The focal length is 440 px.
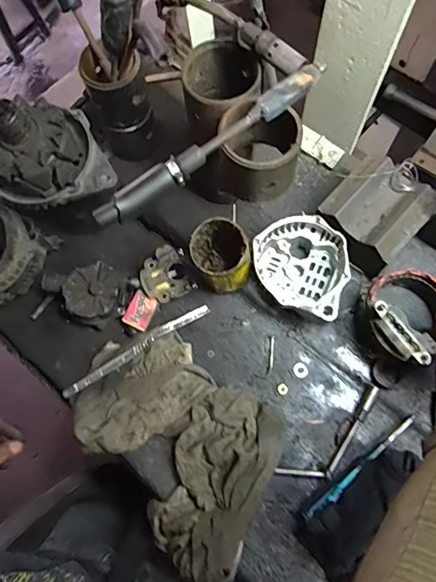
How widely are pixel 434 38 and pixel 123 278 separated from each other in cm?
82.1

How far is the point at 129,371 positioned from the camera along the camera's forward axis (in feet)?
2.04

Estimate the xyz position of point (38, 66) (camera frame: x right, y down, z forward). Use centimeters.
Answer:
(-94.8, -118.3, 230.7)

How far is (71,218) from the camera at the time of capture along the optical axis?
0.70m

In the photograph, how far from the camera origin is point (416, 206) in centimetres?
57.5

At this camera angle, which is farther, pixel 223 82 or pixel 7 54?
pixel 7 54

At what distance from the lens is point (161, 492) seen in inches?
23.08

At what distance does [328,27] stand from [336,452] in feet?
2.13

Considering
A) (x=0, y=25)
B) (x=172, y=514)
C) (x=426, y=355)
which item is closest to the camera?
(x=426, y=355)

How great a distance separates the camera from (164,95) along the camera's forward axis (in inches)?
29.45

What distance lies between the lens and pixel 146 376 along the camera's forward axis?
0.62m

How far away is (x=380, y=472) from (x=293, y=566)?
0.536 feet

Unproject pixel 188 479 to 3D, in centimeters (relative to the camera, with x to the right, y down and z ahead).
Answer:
(-3.8, 24.2, 56.1)

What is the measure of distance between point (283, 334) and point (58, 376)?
331 mm

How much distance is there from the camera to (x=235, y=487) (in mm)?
542

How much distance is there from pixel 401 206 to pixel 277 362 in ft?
0.89

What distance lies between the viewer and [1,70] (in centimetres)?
230.1

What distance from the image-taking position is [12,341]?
64.8 cm

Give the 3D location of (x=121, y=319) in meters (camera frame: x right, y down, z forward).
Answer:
(-0.144, 0.042, 0.649)

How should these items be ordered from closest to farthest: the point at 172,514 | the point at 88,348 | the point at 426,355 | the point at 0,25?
the point at 426,355 → the point at 172,514 → the point at 88,348 → the point at 0,25

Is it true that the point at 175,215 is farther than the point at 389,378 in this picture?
Yes

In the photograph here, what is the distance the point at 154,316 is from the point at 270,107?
1.124 feet

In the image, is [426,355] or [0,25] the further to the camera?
[0,25]
